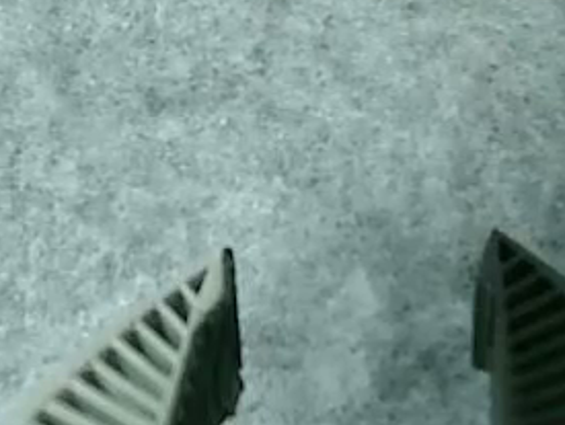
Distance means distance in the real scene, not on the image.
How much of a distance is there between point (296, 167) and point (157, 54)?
3.2 cm

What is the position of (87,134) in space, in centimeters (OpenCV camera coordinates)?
(-3.2, -1.3, 15.5)

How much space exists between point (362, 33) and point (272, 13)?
1.6 centimetres

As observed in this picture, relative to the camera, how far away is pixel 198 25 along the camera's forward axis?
15.3cm

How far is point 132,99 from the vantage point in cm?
15.4

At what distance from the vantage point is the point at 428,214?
139mm

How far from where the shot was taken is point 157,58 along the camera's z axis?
0.15 meters

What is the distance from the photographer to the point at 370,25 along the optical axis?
14.6cm

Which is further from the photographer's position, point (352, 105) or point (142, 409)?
point (352, 105)

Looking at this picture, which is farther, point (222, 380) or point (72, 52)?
point (72, 52)

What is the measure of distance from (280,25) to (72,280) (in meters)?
0.05

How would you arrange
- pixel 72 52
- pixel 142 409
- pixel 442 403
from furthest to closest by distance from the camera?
pixel 72 52, pixel 442 403, pixel 142 409

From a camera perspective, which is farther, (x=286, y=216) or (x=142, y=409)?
(x=286, y=216)

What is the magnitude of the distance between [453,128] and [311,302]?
0.112 feet

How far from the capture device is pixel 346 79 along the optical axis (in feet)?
0.48

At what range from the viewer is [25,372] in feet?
0.49

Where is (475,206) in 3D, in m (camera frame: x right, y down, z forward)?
(0.029, -0.001, 0.137)

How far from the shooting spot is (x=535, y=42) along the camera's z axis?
13.9cm

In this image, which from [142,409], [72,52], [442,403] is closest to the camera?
[142,409]

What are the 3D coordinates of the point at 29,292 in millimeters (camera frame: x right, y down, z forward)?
(-40, 13, 152)

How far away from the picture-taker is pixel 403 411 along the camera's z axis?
13.5 centimetres

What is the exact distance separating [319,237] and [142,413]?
2.04 inches

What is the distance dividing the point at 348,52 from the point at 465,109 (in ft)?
0.07
